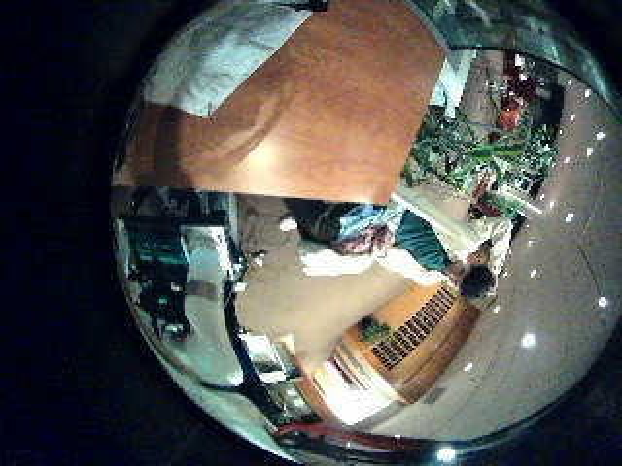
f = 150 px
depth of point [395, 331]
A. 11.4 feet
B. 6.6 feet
A. 11.4 feet
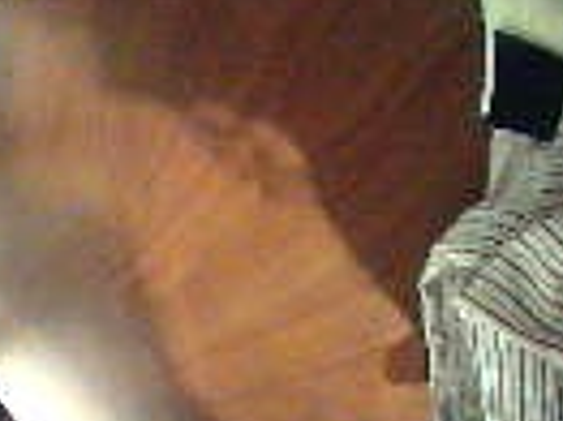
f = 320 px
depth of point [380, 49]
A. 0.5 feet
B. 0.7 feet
A. 0.5 feet
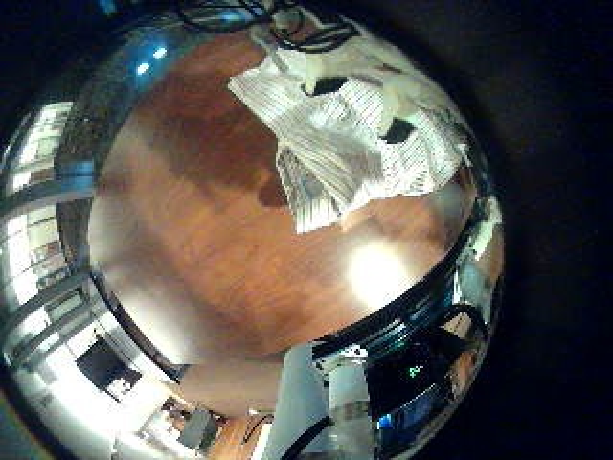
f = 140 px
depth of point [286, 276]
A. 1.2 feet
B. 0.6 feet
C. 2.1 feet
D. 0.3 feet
B. 0.6 feet
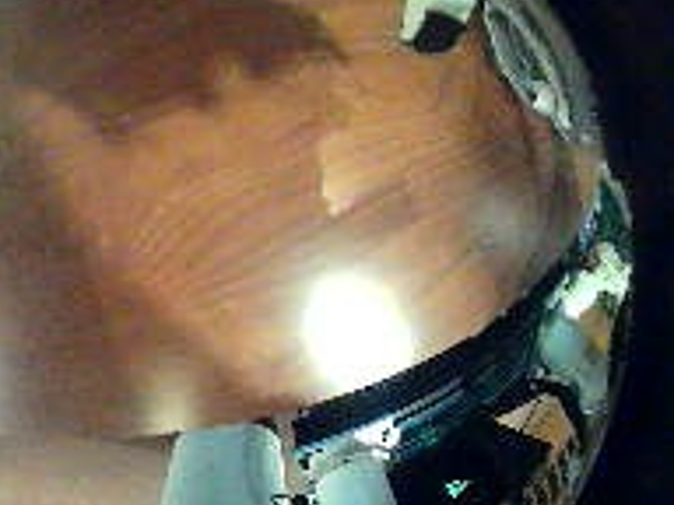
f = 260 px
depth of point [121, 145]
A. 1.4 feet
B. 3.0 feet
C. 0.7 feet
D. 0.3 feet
D. 0.3 feet
